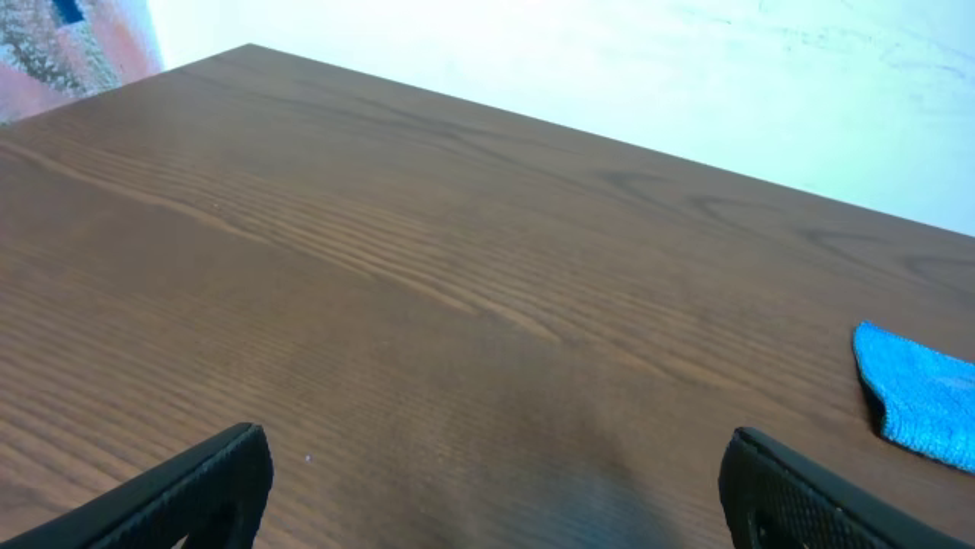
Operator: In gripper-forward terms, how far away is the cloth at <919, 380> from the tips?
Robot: 20.0 centimetres more.
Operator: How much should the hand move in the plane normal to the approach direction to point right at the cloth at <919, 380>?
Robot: It's 29.3 centimetres to the right and 14.0 centimetres down in the gripper's frame.
